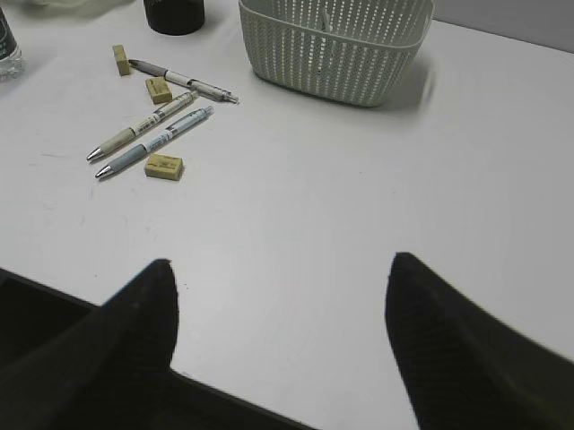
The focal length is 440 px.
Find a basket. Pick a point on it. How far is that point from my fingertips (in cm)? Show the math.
Where the fingertips would meet: pixel (284, 289), depth ≈ 12.1 cm
Basket: pixel (337, 40), depth ≈ 44.8 cm
Forward = object depth − fingertip depth = 44.8 − 12.1 = 32.7 cm
Right of the fingertips ≈ 5.1 cm
Down from the fingertips ≈ -18.5 cm
Distance = √(forward² + right² + down²) = √(32.7² + 5.1² + (-18.5)²) = 37.9 cm
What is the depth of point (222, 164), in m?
0.45
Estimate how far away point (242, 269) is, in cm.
37.5
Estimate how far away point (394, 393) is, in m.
0.32
